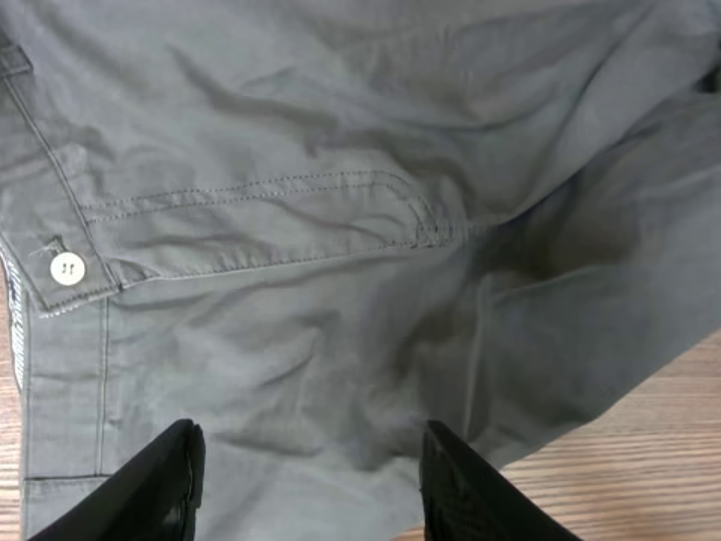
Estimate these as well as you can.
What is the current distance between the fingertips and the grey cloth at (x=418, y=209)?
a. 195mm
b. 1158mm
c. 640mm
d. 353mm
=> a. 195mm
Forward gap along the gripper's axis between gripper tips and the button?
a. 346mm
b. 136mm
c. 551mm
d. 217mm
=> b. 136mm
Tell me if the button is further right than the fingers.
a. Yes
b. No
=> b. No
